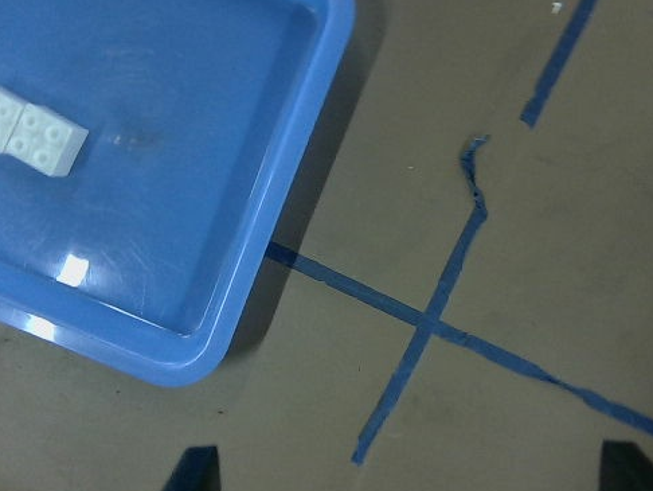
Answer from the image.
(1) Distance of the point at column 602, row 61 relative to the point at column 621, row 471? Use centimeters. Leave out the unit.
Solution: 31.8
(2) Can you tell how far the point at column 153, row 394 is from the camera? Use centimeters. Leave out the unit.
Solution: 44.4
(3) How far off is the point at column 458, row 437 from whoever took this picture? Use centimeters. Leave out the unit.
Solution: 42.9
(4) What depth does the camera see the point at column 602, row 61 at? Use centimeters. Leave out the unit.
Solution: 38.0
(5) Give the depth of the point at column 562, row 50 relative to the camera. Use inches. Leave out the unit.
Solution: 15.0
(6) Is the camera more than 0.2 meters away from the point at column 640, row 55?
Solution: yes
